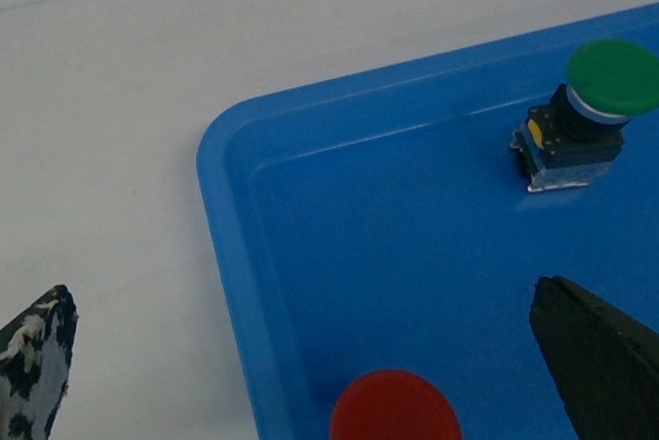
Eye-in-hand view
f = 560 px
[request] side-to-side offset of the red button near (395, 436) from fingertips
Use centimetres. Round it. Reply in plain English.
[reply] Seen from the wrist camera, the red button near (395, 436) is offset from the fingertips by 3cm to the right.
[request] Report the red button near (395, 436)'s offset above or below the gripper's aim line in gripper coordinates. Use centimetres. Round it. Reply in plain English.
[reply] The up/down move of the end effector in its own frame that lines it up with the red button near (395, 436) is 8cm down.
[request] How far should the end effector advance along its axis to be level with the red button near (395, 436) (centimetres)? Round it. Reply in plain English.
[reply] The axial distance from the jaws to the red button near (395, 436) is 3cm.
